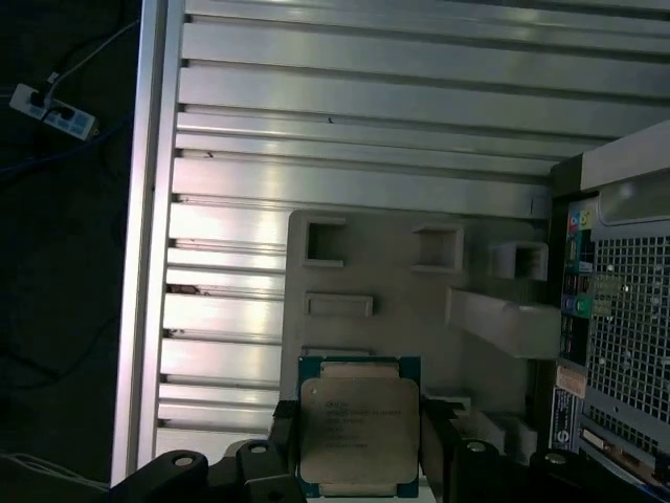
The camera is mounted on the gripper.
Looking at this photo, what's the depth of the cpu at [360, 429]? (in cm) about 14.7 cm
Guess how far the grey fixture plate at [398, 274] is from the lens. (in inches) about 14.2 in
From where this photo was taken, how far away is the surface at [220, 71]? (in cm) about 36.2 cm
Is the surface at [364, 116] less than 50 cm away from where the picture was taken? yes
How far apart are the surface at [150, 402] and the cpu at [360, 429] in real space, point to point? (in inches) about 11.0 in
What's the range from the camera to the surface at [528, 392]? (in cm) about 36.5 cm
